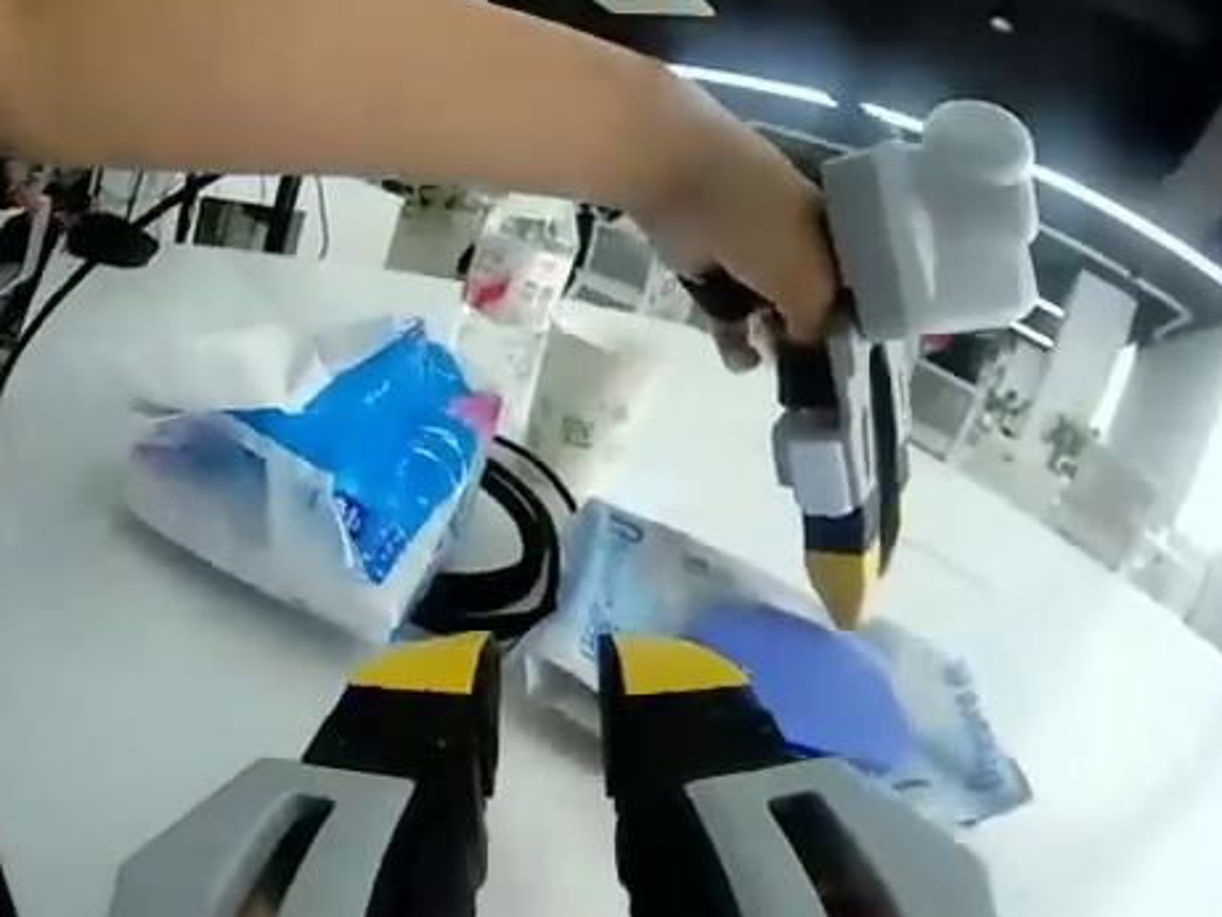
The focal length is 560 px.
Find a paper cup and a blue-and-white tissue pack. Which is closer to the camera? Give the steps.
Paper cup: pixel (597, 377), depth: about 28.4 cm
Blue-and-white tissue pack: pixel (324, 475), depth: about 13.4 cm
Compare the depths: 13.4 < 28.4
Answer: blue-and-white tissue pack
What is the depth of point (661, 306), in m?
3.342
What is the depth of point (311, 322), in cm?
42.4
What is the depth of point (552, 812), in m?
0.124
